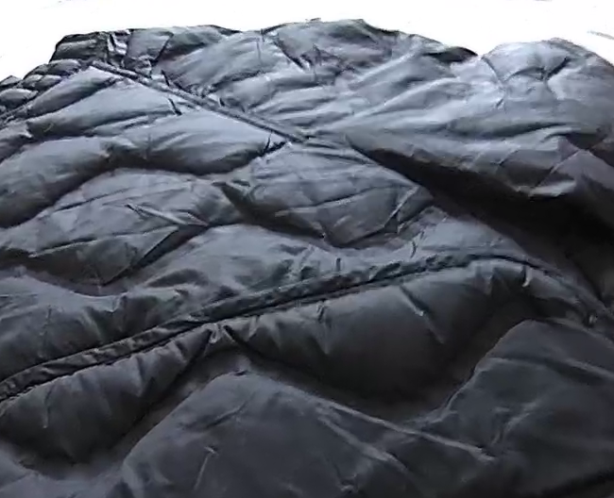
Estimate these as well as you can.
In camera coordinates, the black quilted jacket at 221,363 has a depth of 168 millimeters.
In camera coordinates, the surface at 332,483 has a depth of 134 millimeters.
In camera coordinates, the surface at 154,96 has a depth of 330 millimeters.
